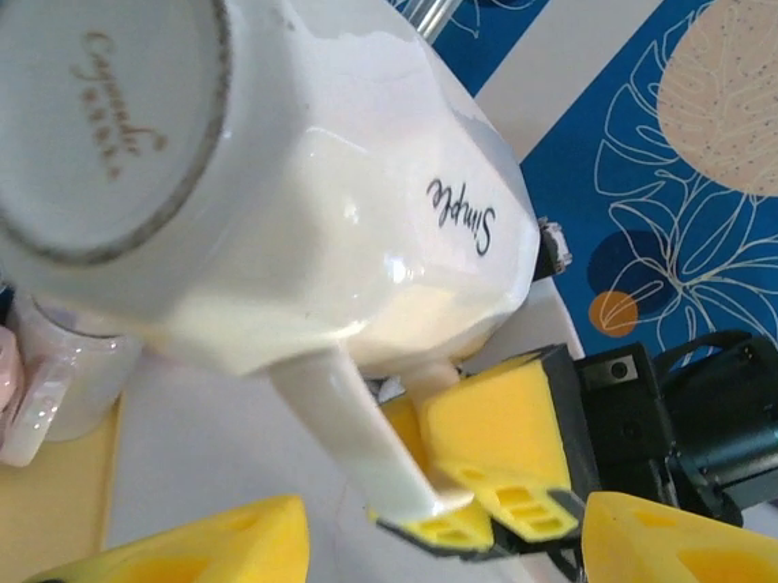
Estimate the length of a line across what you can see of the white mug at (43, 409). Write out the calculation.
Real span ≈ 9.7 cm
Opposite edges: (22, 465), (75, 331)
Span in the image = √((75 − 22)² + (465 − 331)²) = 144 px
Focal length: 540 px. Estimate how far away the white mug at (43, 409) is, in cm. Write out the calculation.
Depth = focal length × real span ÷ span in the image = 540 × 9.7 ÷ 144 = 36.4 cm
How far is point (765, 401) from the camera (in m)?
0.221
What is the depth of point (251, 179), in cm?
6.5
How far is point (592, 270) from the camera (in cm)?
69.6
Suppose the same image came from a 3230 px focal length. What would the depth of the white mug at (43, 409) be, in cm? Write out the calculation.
Depth = focal length × real span ÷ span in the image = 3230 × 9.7 ÷ 144 = 217.6 cm
